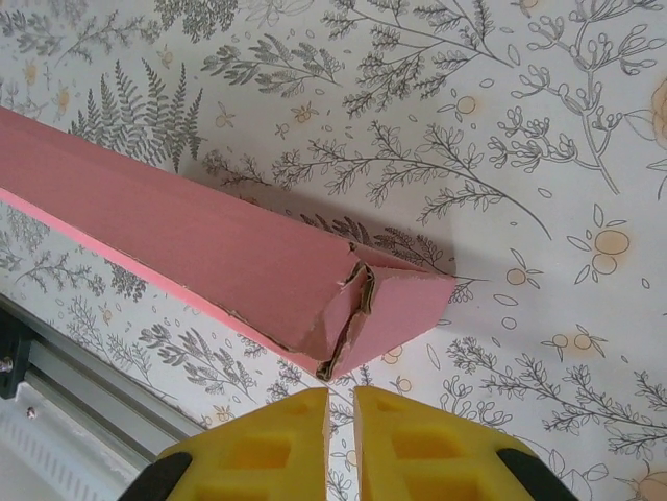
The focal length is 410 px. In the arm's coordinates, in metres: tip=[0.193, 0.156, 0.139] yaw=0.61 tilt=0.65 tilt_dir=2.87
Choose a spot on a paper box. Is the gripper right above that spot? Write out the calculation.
Paper box: at (207, 251)
Where the gripper would land: (448, 327)
Error right in the picture ≈ -0.034 m
Error up in the picture ≈ 0.036 m
Picture right, in the arm's axes = (cos(yaw), sin(yaw)) = (cos(0.61), sin(0.61)) = (0.820, 0.573)
Picture up, in the arm's axes = (-sin(yaw), cos(yaw)) = (-0.573, 0.820)
Move = error right × picture right + error up × picture up = -0.034 × (0.820, 0.573) + 0.036 × (-0.573, 0.820) = (-0.049, 0.010) m
Target = tip + move = (0.193, 0.156) + (-0.049, 0.010) = (0.144, 0.166) m
Length of the move = √((-0.049)² + 0.010²) = 0.050 m
Lined up (within 0.02 m)? 0.050 ≥ 0.02, so no
